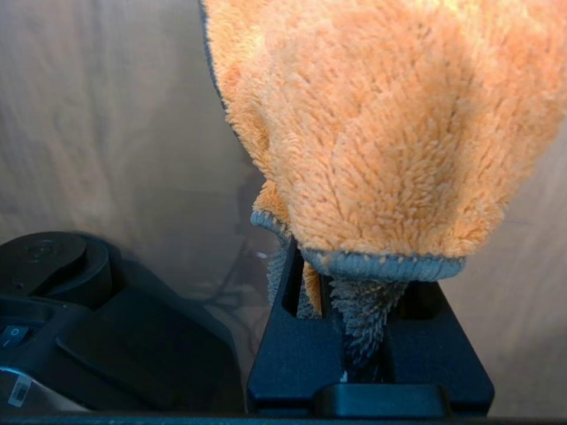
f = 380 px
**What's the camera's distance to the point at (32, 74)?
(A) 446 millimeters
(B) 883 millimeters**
(A) 446 millimeters

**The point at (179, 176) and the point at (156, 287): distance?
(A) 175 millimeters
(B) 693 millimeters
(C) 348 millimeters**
(A) 175 millimeters

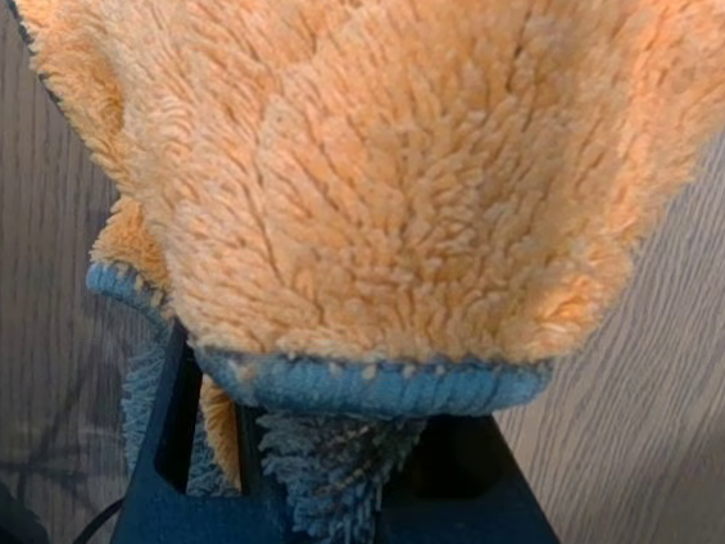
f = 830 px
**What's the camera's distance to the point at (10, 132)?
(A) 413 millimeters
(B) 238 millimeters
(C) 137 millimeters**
(A) 413 millimeters

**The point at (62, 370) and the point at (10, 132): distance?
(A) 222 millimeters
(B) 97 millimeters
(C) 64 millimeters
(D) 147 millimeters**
(D) 147 millimeters

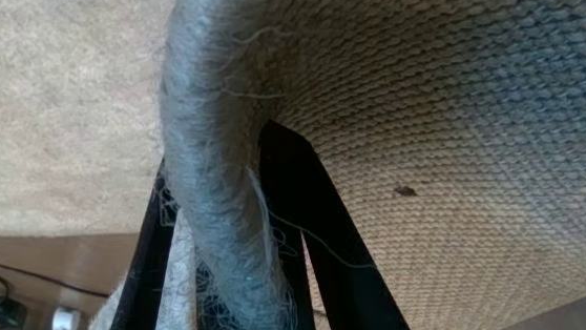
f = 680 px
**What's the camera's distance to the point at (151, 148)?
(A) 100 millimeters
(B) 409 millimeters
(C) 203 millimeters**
(B) 409 millimeters

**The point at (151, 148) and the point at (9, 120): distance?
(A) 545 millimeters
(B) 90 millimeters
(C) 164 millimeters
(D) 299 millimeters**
(B) 90 millimeters

